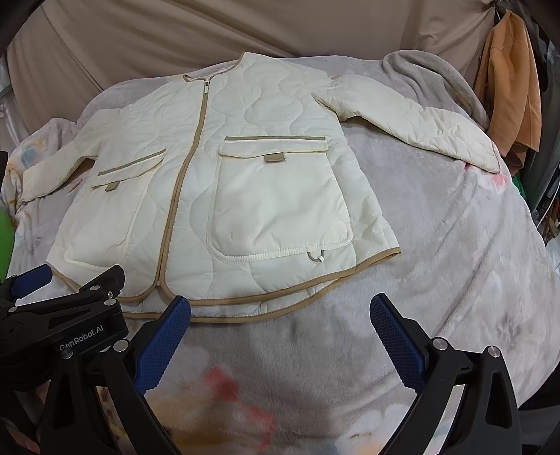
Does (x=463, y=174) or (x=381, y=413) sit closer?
(x=381, y=413)

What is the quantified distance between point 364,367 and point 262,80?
0.571 m

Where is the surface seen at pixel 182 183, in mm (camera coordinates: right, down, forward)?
(-131, -60, 278)

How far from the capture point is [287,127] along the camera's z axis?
13.98 inches

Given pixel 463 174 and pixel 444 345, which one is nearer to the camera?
pixel 444 345

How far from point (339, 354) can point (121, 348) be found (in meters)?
0.213

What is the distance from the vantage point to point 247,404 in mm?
184

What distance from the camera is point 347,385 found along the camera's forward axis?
0.187m

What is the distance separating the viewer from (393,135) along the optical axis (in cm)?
38.2

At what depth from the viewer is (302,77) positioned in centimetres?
45.9

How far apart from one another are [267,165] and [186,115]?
0.243m

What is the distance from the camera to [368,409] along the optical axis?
0.168 m

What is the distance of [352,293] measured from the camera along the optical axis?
9.61 inches

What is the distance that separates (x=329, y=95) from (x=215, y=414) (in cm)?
59.4

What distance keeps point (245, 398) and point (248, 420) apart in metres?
0.027

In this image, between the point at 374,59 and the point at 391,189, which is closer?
the point at 391,189

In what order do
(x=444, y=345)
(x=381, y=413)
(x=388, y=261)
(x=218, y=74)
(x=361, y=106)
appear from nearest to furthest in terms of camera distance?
(x=444, y=345) < (x=381, y=413) < (x=388, y=261) < (x=361, y=106) < (x=218, y=74)

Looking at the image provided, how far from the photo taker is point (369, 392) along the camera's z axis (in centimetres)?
18.0

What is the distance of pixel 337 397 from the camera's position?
0.594 ft

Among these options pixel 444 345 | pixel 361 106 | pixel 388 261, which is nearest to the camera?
pixel 444 345

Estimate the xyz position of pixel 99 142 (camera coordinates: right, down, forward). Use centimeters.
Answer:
(-43.9, -21.3, 38.3)

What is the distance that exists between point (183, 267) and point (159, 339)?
0.172 meters

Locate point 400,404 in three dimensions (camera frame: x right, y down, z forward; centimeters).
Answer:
(13.7, 19.8, 16.4)
